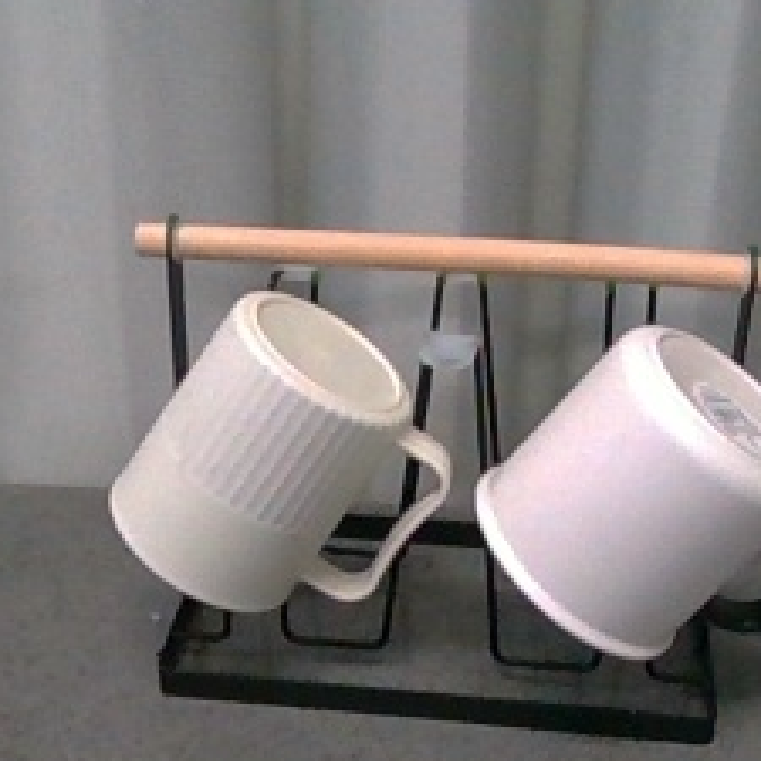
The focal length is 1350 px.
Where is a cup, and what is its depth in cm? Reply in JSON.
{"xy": [289, 410], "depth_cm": 46.8}
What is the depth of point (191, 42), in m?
0.584
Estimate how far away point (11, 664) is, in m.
0.576
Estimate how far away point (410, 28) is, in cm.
58.1
